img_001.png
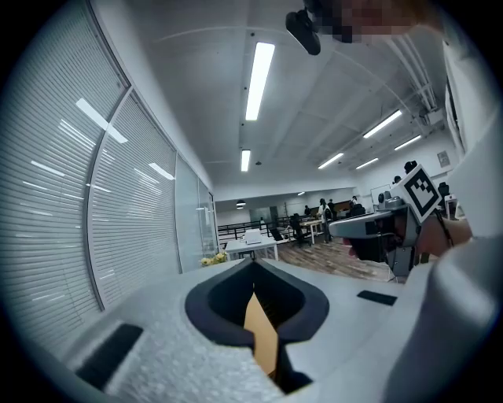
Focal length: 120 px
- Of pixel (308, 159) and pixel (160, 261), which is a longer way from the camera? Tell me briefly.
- Farther: pixel (308, 159)
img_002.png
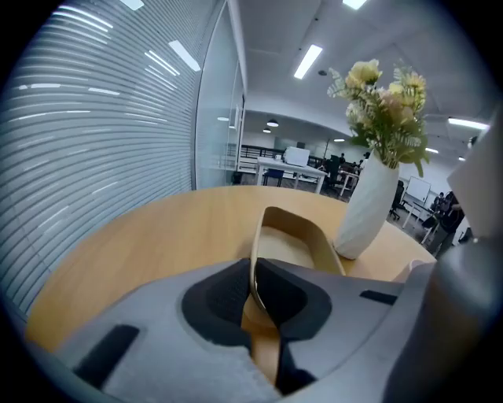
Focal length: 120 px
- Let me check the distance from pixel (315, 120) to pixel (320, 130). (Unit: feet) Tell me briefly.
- Around 2.4 ft.
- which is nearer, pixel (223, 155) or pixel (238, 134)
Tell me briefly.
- That would be pixel (223, 155).
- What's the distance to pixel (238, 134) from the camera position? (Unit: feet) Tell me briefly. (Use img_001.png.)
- That's 10.1 ft.
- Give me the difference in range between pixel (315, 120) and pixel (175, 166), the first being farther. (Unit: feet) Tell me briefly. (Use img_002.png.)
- 8.9 ft, approximately.
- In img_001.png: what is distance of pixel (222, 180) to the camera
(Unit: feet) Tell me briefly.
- Somewhere near 16.1 ft.
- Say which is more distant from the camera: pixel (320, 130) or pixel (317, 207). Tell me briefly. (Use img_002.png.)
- Looks like pixel (320, 130).
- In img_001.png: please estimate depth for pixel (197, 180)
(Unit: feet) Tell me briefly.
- It's roughly 8.7 ft from the lens.
